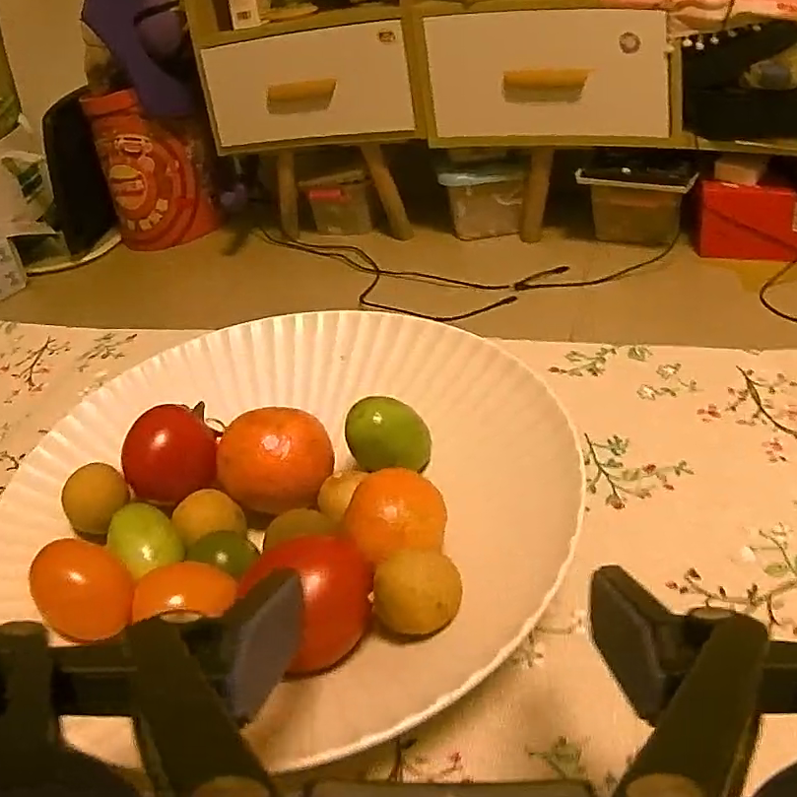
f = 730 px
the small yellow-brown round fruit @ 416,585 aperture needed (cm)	2.3
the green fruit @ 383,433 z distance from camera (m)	0.249
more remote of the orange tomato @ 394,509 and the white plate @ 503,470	white plate
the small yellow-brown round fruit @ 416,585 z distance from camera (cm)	19.2
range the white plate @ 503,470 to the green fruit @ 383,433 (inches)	1.7
